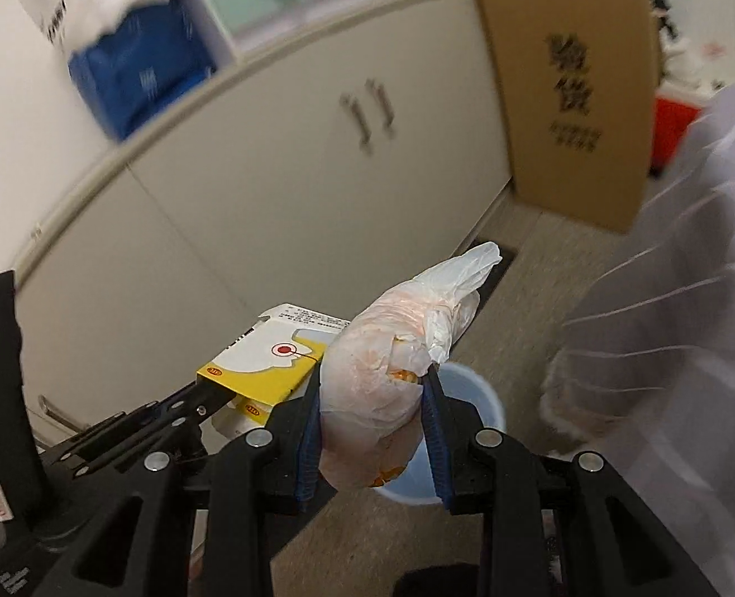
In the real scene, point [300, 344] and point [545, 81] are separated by 0.92 m, point to point.
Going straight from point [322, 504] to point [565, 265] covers 0.92 m.
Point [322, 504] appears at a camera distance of 0.73 m.
